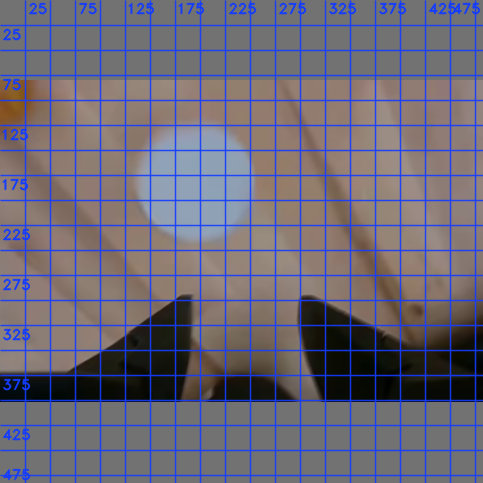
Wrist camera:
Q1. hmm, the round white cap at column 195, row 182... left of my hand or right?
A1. Left, as far as I can tell.

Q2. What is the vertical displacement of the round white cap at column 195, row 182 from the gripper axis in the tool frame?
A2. Around 0.040 m up, I think.

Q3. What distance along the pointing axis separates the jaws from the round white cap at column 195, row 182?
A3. 0.024 m ahead.

